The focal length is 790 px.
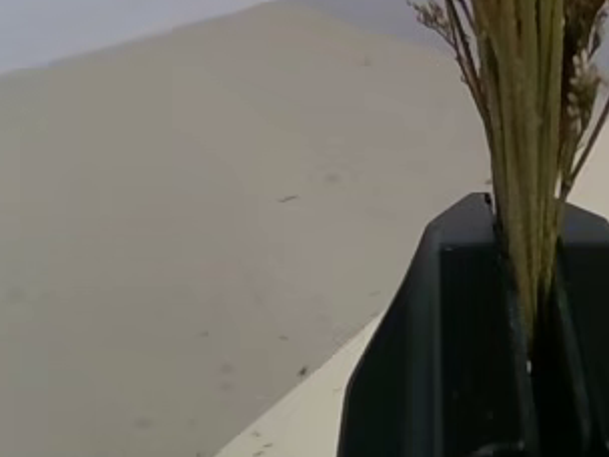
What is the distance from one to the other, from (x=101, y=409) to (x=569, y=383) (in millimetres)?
283

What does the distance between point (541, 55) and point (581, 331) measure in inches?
1.05

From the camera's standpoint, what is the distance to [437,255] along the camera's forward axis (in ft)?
0.253

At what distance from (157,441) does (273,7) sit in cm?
54.1

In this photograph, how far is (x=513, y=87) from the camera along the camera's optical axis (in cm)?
7.3

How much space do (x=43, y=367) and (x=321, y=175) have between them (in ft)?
0.658

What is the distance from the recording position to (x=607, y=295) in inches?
2.71

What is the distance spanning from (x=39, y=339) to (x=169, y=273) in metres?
0.066

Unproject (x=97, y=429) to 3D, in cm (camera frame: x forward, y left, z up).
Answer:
(31.5, 7.6, -7.4)

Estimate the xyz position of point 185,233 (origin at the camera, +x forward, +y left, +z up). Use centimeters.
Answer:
(42.6, 6.0, -0.2)

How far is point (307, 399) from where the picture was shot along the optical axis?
32.8cm

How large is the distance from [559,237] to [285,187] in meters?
0.396

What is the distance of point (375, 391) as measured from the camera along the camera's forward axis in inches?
2.68

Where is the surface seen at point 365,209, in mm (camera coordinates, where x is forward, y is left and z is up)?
(449, -35, 11)

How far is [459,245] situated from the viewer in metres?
0.078

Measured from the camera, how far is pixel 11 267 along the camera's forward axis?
0.398 m

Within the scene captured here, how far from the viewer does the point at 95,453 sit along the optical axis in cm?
30.6

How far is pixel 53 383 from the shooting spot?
0.335 meters
